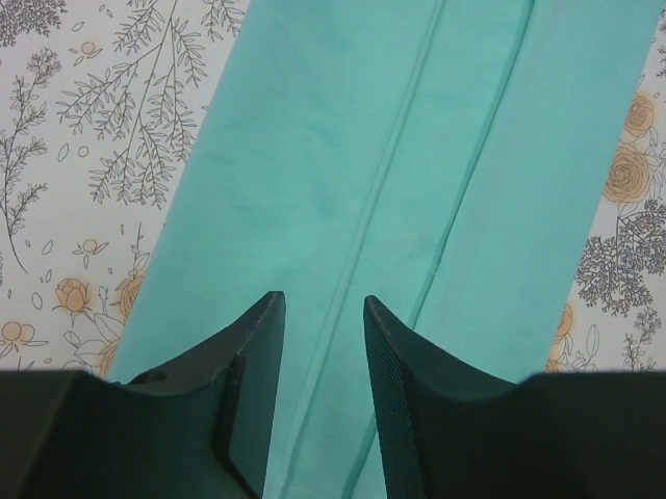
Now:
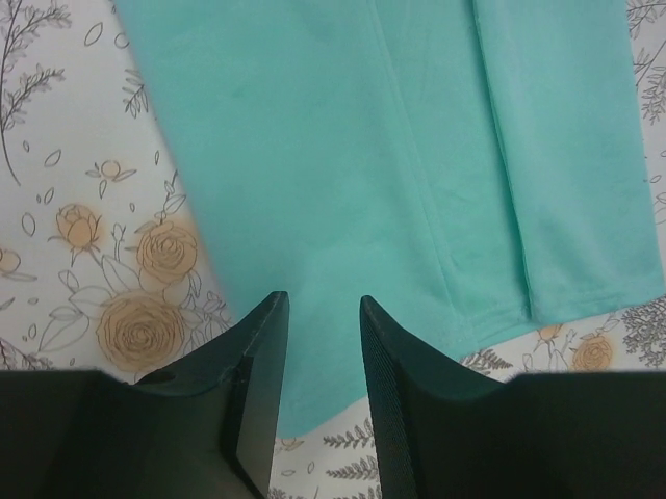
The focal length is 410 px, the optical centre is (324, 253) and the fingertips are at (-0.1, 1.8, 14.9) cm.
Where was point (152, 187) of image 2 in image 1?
[122, 252]
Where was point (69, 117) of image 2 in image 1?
[54, 215]
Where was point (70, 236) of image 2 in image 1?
[68, 303]
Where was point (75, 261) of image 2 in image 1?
[74, 322]
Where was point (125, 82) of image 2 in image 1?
[90, 180]
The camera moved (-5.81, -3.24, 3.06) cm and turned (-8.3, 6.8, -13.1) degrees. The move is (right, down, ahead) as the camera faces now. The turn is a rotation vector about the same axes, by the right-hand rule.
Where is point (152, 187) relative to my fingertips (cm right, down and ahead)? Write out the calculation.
Same point in image 1: (122, 252)
Lens distortion: small
Corrected for the turn = (122, 252) rotated by (8.3, -6.8, 13.1) degrees = (66, 134)
Shift in x = 66 − 152 = -86 px
Pixels from centre = 66 − 324 = -258 px
Depth = (focal length × move right − pixels from centre × move ahead) ÷ shift = (410 × (-5.81) − (-258) × 3.06) ÷ (-86) = (-2382.1 − (-789.48)) ÷ (-86) = -1592.62 ÷ (-86) = 18.5 cm
Right of the camera = (x − centre x) × depth ÷ focal length = (152 − 324) × 18.5 ÷ 410 = -7.8 cm
Down from the camera = (y − centre y) × depth ÷ focal length = (187 − 253) × 18.5 ÷ 410 = -3.0 cm
From the fingertips = (right, down, depth) − fingertips = (-7.8, -3.0, 18.5) − (-0.1, 1.8, 14.9) = (-7.7, -4.8, 3.6) cm
If I closed now, would that point be between the fingertips? no
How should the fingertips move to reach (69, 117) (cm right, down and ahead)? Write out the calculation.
Same point in image 1: (54, 215)
Lens distortion: small
Corrected for the turn = (54, 215) rotated by (8.3, -6.8, 13.1) degrees = (-8, 73)
Shift in x = -8 − 69 = -77 px
Pixels from centre = -8 − 324 = -332 px
Depth = (focal length × move right − pixels from centre × move ahead) ÷ shift = (410 × (-5.81) − (-332) × 3.06) ÷ (-77) = (-2382.1 − (-1015.92)) ÷ (-77) = -1366.18 ÷ (-77) = 17.7 cm
Right of the camera ≈ -11.2 cm
Down from the camera ≈ -5.9 cm
From the fingertips = (right, down, depth) − fingertips = (-11.2, -5.9, 17.7) − (-0.1, 1.8, 14.9) = (-11.1, -7.7, 2.8) cm
If I closed now, would that point be between the fingertips? no
